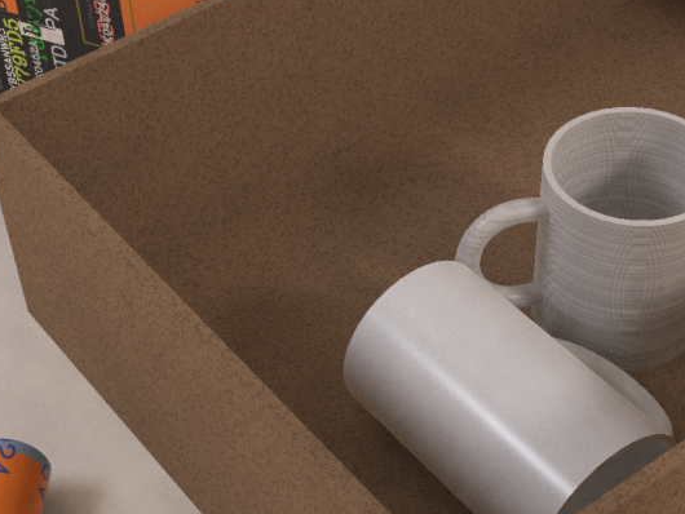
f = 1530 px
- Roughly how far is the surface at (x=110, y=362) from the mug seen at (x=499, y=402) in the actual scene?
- 0.164 m
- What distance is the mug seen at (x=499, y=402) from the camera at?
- 0.556 m
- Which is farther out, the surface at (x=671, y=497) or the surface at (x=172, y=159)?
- the surface at (x=172, y=159)
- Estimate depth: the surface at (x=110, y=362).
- 0.618 m
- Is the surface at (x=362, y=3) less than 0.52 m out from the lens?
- nope
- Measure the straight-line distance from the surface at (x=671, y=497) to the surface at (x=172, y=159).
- 0.299 m
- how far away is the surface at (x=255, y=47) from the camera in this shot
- 0.683 m
